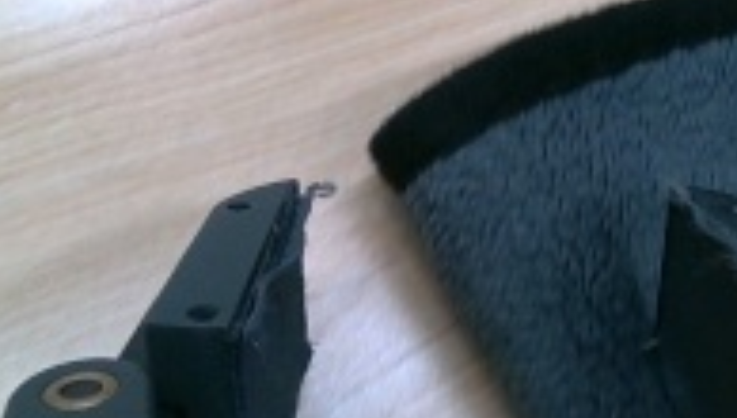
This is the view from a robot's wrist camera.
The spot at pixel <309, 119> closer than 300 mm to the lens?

yes

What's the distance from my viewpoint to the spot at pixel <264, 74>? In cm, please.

Roughly 13.8 cm from the viewpoint.

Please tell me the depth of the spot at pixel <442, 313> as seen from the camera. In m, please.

I'd say 0.114 m.

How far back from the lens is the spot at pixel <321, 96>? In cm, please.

13.7 cm, roughly.

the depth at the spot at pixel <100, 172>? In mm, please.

About 124 mm from the camera.

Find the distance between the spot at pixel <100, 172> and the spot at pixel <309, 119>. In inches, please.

Straight line: 1.3 in.

